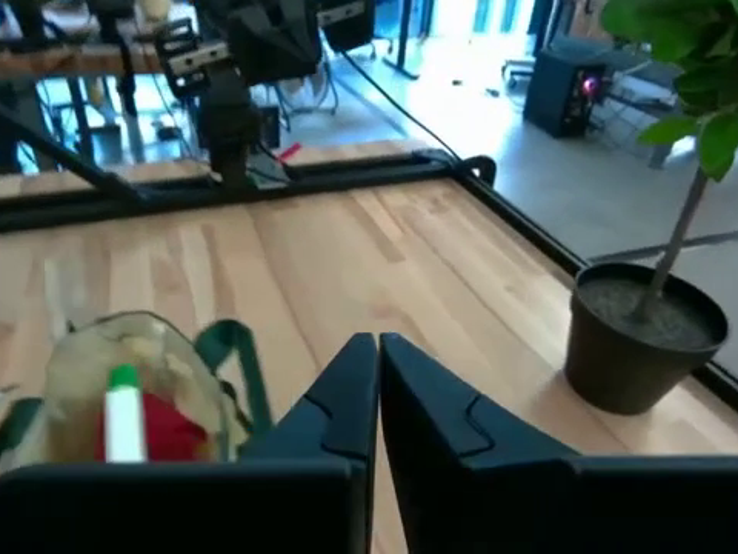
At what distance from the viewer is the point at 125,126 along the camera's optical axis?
104.81 inches

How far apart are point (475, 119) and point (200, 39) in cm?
365.2

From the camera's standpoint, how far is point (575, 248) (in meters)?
2.418

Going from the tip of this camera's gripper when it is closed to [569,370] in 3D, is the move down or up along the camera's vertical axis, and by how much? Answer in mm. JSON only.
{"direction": "down", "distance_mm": 70}

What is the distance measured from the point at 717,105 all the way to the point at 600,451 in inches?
11.09

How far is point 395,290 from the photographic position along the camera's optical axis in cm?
58.8

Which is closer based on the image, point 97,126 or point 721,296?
point 721,296

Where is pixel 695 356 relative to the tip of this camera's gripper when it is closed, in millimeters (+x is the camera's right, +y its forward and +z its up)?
(244, 284, -43)

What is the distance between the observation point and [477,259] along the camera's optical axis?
2.154 ft

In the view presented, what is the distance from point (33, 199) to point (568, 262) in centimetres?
71.9

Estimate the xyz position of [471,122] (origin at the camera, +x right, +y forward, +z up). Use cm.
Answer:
(75.3, 374.3, 114.6)

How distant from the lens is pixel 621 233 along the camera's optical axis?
100.39 inches

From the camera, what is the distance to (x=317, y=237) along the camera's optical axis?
67.1cm

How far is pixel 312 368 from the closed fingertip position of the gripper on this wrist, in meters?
0.378

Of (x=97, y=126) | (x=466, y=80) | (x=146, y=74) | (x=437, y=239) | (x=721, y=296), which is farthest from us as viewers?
(x=466, y=80)

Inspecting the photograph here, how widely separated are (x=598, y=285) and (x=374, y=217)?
1.106 feet

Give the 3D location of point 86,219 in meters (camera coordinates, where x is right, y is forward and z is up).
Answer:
(-0.384, 0.654, 0.078)

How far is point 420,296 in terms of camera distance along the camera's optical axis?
0.583m

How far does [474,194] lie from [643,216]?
2.308 metres

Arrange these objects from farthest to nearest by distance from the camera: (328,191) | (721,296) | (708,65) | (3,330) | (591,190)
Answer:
(591,190)
(721,296)
(328,191)
(3,330)
(708,65)

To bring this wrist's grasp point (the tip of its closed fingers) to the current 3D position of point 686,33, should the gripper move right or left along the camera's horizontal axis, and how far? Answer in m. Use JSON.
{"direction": "right", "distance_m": 0.159}

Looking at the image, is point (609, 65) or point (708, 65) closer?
point (708, 65)

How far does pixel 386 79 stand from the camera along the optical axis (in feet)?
14.659

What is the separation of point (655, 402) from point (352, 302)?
30.3cm

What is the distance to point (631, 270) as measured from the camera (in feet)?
1.593

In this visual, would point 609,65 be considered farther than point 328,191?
Yes

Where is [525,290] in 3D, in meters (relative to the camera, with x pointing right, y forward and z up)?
(0.185, 0.607, -0.015)
